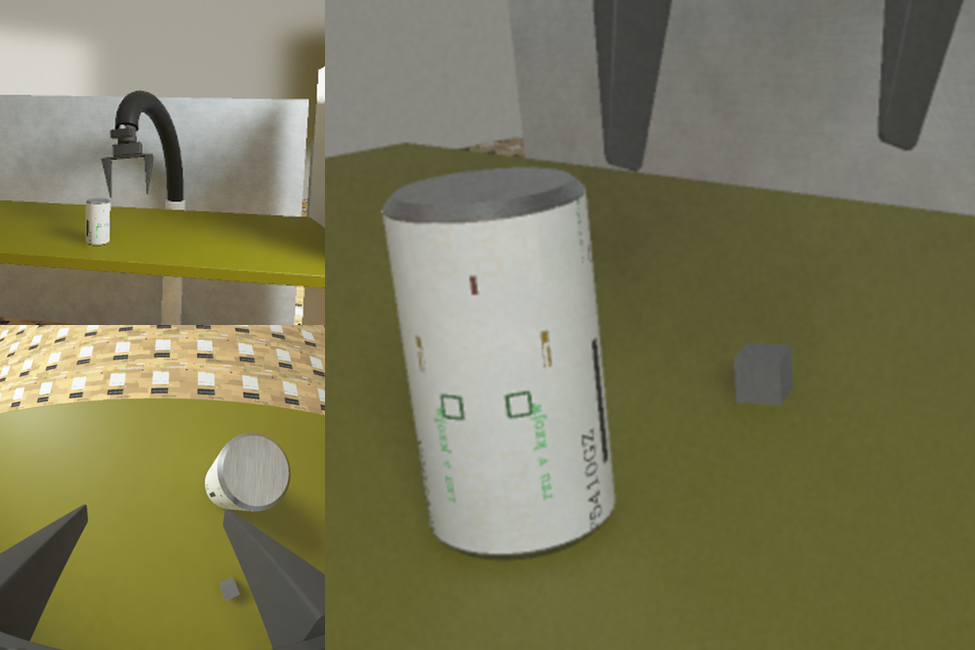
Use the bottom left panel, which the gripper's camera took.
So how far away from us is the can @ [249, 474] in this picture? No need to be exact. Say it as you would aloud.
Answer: seven inches
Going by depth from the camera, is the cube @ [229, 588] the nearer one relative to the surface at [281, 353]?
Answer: yes
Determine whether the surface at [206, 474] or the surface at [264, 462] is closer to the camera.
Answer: the surface at [264, 462]
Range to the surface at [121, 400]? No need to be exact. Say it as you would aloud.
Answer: twelve inches
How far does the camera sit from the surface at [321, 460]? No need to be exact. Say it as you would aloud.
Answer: eleven inches
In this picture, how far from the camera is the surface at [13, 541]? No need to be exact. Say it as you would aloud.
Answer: twelve inches
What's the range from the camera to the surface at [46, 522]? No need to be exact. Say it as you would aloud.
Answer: twelve inches
